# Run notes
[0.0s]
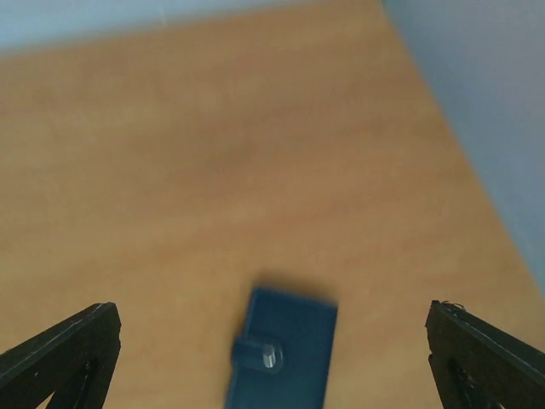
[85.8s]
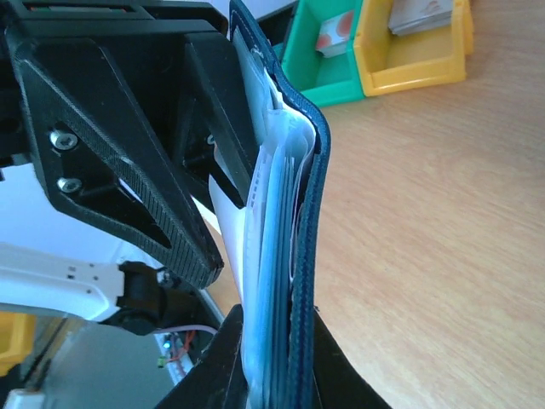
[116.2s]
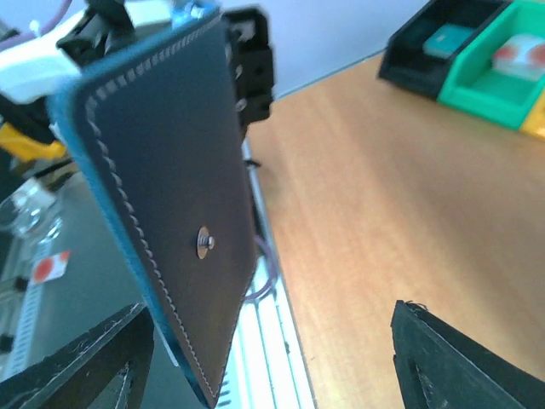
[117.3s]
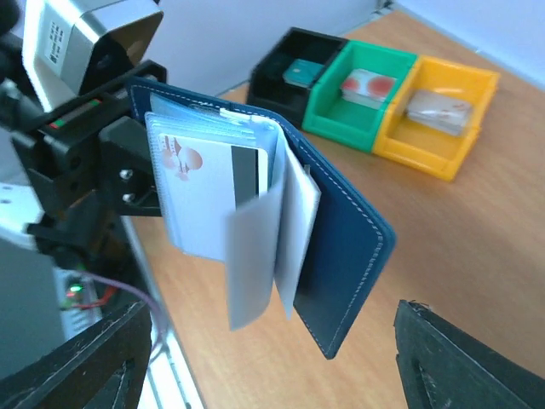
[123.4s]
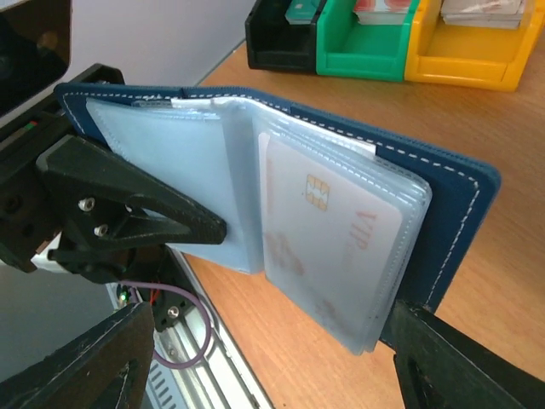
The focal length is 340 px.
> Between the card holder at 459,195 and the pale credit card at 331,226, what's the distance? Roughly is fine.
4 cm
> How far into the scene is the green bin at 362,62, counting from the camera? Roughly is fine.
43 cm
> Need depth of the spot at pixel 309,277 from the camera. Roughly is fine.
14 cm
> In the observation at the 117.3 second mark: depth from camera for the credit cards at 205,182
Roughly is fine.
17 cm
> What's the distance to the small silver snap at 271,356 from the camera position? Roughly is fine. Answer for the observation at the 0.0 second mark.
26 cm
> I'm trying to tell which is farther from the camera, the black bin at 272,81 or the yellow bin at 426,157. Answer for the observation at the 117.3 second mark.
the black bin
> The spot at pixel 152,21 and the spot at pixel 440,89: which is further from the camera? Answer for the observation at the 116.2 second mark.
the spot at pixel 440,89
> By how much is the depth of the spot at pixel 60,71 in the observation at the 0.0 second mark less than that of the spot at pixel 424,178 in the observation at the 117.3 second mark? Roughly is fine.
14 cm
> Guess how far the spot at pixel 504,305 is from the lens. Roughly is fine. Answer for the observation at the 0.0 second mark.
31 cm
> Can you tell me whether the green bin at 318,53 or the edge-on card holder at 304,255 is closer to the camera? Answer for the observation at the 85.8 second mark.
the edge-on card holder
